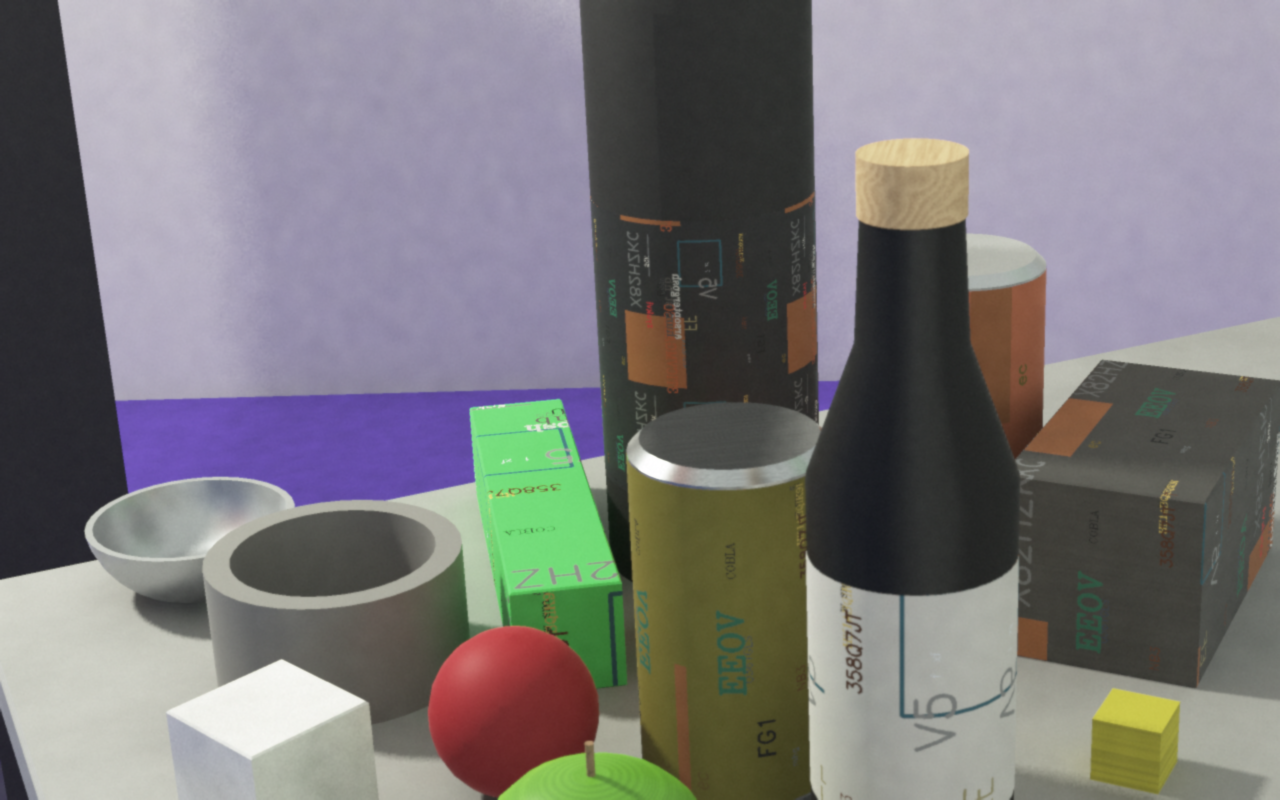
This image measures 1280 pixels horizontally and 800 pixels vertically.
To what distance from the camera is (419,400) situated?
370.9 cm

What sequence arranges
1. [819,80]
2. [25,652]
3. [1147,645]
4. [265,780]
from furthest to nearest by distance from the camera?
[819,80] → [25,652] → [1147,645] → [265,780]

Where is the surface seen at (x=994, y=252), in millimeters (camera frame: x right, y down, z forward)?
(142, -59, 838)

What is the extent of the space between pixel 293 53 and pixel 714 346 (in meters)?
2.87

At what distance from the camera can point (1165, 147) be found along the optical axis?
3.53 m

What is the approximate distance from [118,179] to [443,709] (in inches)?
122.36

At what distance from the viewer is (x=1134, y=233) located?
3588 millimetres

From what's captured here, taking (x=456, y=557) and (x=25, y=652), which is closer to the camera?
(x=456, y=557)

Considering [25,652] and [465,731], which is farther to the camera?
[25,652]

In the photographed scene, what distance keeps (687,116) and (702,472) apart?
0.18 meters

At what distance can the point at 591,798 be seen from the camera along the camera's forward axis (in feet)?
1.89

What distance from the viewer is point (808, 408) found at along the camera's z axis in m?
0.83

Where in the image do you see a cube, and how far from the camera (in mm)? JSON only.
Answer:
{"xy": [1135, 740], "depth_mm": 681}

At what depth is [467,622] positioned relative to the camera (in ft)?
2.58

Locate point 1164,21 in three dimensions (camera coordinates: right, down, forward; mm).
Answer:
(864, -624, 3458)

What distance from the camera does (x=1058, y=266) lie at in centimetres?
361.5

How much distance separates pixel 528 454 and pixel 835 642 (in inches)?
12.01

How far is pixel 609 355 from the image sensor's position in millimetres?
824
